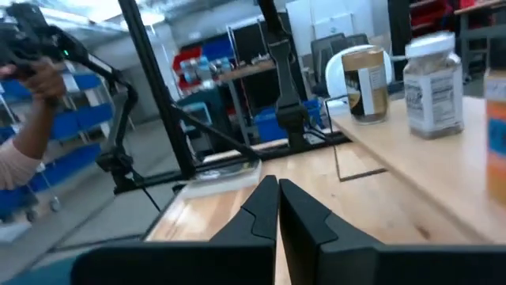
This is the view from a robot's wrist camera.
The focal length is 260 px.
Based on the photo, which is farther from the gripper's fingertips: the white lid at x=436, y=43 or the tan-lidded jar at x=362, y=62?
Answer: The tan-lidded jar.
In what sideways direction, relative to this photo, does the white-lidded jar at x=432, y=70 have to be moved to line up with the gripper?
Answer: Left.
